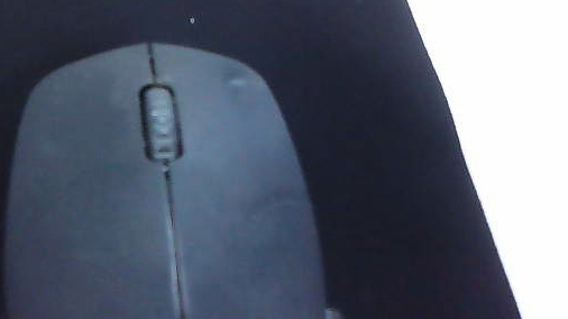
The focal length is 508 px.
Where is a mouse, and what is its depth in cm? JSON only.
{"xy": [161, 227], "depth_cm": 9.1}
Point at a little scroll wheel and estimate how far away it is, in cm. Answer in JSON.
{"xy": [161, 122], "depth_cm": 10.3}
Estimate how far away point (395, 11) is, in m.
0.19
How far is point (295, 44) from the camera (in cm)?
16.6
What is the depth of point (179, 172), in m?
0.10
